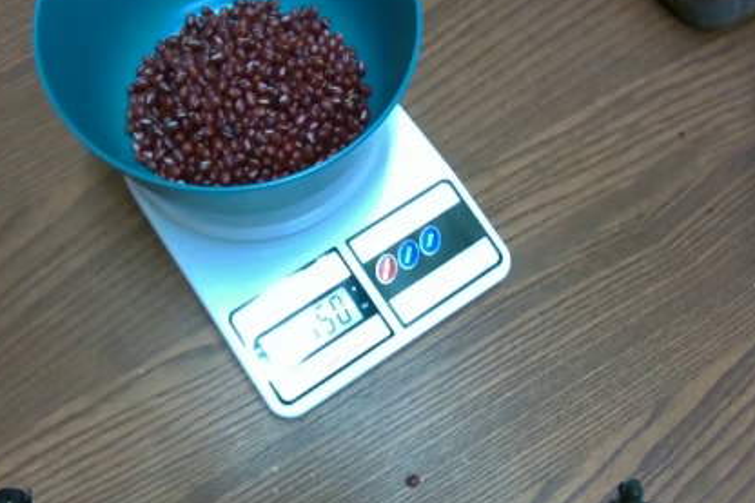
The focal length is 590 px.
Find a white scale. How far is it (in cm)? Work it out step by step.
Location: (327, 284)
Edges: (205, 304), (438, 153)
Apparent size = √((438 - 205)² + (304 - 153)²) = 278 px
Physical size ≈ 15.1 cm
Depth = focal length · physical size / apparent size = 590 · 15.1 / 278 = 32.0 cm
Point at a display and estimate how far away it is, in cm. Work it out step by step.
Location: (318, 324)
Edges: (268, 356), (354, 302)
Apparent size = √((354 - 268)² + (356 - 302)²) = 102 px
Physical size ≈ 5.2 cm
Depth = focal length · physical size / apparent size = 590 · 5.2 / 102 = 30.1 cm
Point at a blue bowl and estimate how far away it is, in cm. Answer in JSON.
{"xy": [100, 24], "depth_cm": 28.3}
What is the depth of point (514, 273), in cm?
33.1
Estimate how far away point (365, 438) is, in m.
0.306
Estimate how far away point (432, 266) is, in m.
0.314
